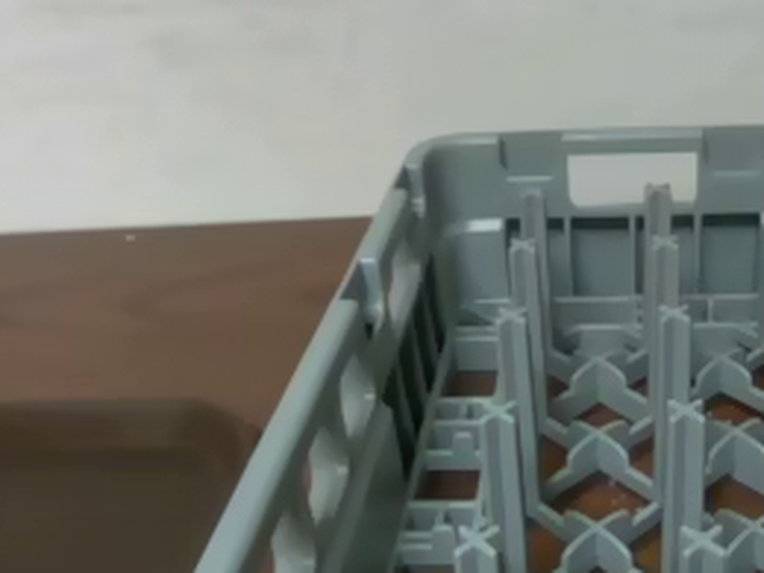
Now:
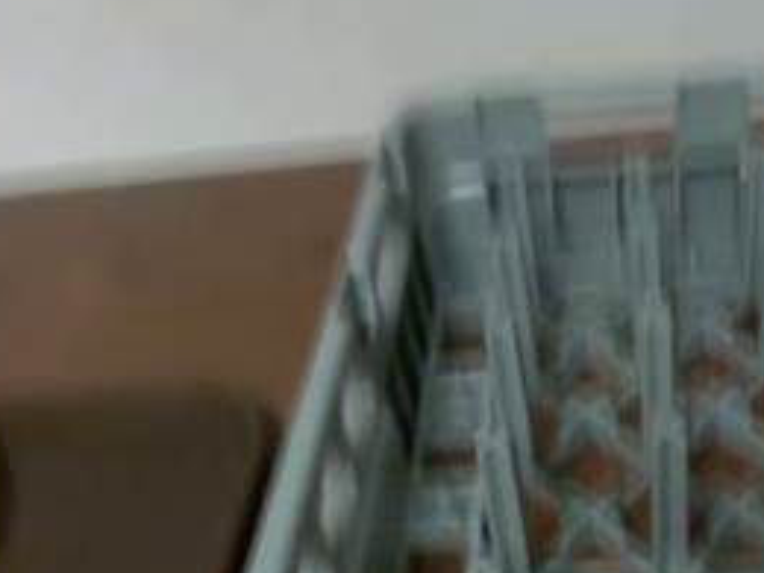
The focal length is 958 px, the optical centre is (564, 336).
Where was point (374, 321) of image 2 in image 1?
[380, 318]
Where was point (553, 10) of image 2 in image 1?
[579, 74]
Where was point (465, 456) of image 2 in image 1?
[466, 474]
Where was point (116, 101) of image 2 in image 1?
[142, 141]
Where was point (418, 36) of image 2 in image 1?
[445, 93]
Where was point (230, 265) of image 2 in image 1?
[238, 299]
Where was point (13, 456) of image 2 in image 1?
out of view
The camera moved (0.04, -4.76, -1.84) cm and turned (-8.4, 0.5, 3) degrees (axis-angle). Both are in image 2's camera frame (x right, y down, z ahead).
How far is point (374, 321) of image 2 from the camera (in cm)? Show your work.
Same point in image 1: (380, 318)
Lens distortion: small
With the camera's turn undone = (380, 318) rotated by (8.4, -0.5, -3) degrees = (364, 186)
Shift in y = 186 − 321 = -135 px
Pixels from centre = 186 − 336 = -150 px
Depth = (focal length × move down − pixels from centre × move ahead) ÷ shift = (958 × (-4.76) − (-150) × (-1.84)) ÷ (-135) = (-4560.08 − 276) ÷ (-135) = -4836.08 ÷ (-135) = 35.8 cm
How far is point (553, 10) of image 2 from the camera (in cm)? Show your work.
Same point in image 1: (579, 74)
Lens distortion: small
With the camera's turn undone = (579, 74) rotated by (8.4, -0.5, -3) degrees = (553, -85)
Shift in y = -85 − 10 = -95 px
Pixels from centre = -85 − 336 = -421 px
Depth = (focal length × move down − pixels from centre × move ahead) ÷ shift = (958 × (-4.76) − (-421) × (-1.84)) ÷ (-95) = (-4560.08 − 774.64) ÷ (-95) = -5334.72 ÷ (-95) = 56.2 cm
